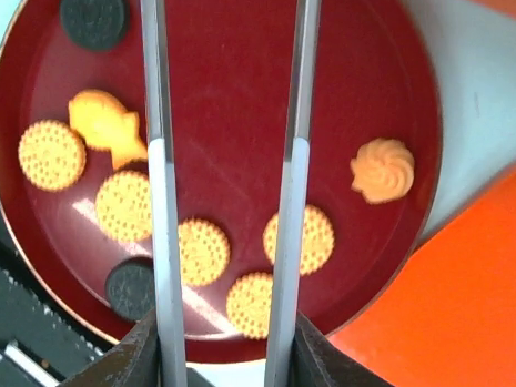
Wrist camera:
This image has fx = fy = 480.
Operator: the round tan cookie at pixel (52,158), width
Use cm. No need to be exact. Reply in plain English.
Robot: The real width of the round tan cookie at pixel (52,158) is roughly 5 centimetres.
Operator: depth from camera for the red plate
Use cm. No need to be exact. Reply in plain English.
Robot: The photo places the red plate at a depth of 31 centimetres.
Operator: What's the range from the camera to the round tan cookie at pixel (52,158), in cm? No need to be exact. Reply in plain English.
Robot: In this image, the depth of the round tan cookie at pixel (52,158) is roughly 34 centimetres.
